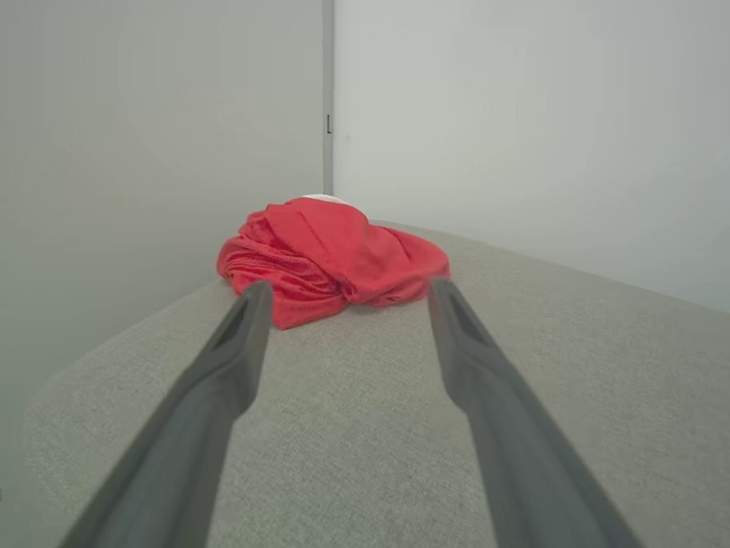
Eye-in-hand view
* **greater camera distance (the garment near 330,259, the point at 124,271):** The point at 124,271.
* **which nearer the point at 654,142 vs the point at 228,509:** The point at 228,509.
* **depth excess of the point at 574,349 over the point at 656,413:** 6.1 centimetres.
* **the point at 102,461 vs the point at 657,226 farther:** The point at 657,226.
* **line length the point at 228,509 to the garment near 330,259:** 20.4 centimetres.
